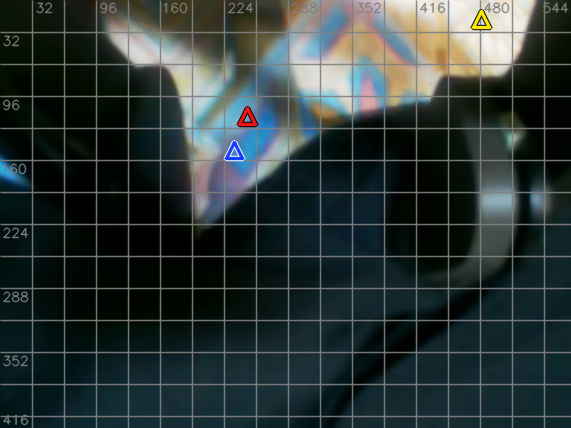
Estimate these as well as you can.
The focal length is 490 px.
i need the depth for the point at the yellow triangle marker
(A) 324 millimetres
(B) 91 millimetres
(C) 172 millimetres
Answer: C
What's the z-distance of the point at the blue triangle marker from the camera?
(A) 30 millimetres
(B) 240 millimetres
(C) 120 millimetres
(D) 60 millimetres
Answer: C
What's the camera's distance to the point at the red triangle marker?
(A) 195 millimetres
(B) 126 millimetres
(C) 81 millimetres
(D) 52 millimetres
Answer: B
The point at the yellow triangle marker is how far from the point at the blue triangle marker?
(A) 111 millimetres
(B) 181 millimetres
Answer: A
